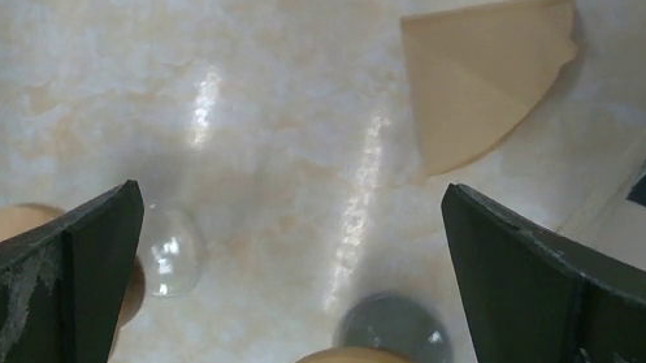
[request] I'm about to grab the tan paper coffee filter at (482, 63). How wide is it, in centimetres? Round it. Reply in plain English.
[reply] That'd be about 10 cm.
